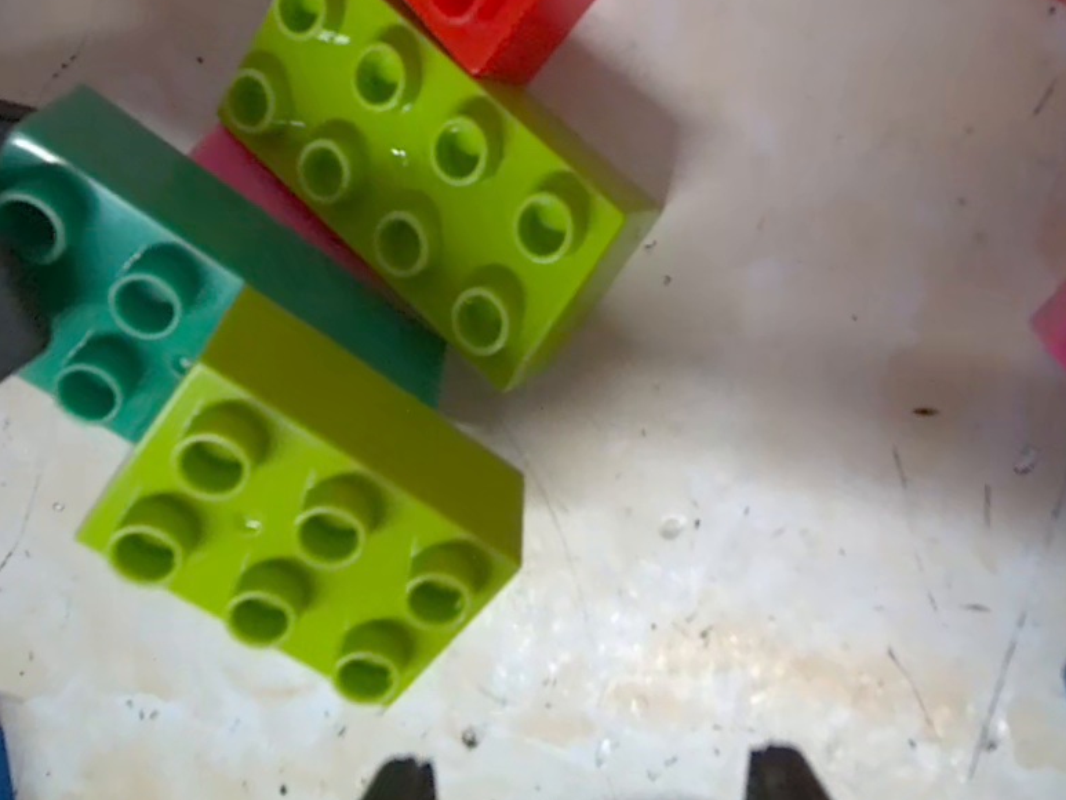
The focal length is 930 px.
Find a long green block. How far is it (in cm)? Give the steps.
Location: (483, 208)
Endpoints: (259, 31), (591, 306)
Span in the image = sqrt((591 - 259)**2 + (306 - 31)**2) = 431 px
Actual span ~ 6.5 cm
Distance from the camera = focal length * actual span / span in the image = 930 * 6.5 / 431 = 14.0 cm
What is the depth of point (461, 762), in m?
0.172
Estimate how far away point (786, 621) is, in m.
0.148
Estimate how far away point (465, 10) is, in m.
0.132
